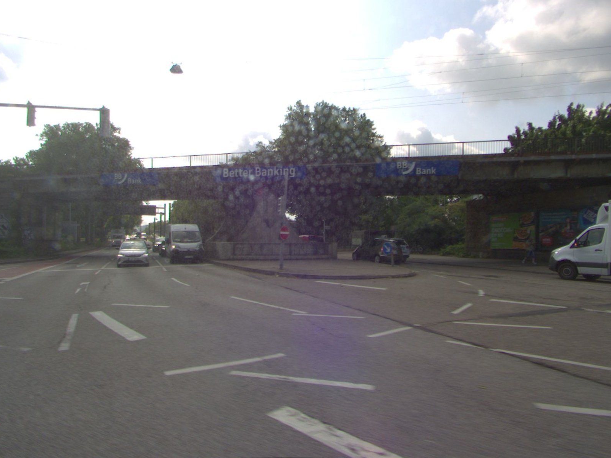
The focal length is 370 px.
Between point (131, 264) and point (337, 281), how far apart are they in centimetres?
1343

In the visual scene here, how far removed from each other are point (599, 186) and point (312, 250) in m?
17.5

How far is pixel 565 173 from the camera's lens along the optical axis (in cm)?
2402

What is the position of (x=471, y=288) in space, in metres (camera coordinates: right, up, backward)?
(5.13, -1.79, -11.96)

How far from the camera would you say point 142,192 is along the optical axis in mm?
31392

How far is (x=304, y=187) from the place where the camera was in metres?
28.8

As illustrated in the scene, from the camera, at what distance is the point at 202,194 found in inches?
1285

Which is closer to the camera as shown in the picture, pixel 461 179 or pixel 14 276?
pixel 14 276

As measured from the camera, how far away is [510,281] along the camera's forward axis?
15.0 meters

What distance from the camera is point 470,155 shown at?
24689 mm

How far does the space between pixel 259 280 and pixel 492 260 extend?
71.7ft

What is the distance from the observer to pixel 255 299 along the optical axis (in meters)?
9.54

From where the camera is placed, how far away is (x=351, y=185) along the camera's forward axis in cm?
2910

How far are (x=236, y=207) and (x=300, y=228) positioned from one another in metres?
35.3

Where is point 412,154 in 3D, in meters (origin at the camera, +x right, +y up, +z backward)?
(6.84, 4.64, -24.73)

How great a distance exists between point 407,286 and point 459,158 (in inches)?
615

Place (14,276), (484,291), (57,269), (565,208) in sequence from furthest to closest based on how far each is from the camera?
(565,208)
(57,269)
(14,276)
(484,291)

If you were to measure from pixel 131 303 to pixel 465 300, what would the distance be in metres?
8.09

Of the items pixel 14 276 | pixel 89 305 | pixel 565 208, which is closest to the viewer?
pixel 89 305

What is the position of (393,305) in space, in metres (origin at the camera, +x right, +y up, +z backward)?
(2.00, -1.69, -8.65)

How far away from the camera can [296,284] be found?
12629 millimetres

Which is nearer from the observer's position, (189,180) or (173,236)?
(173,236)

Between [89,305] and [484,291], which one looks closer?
[89,305]
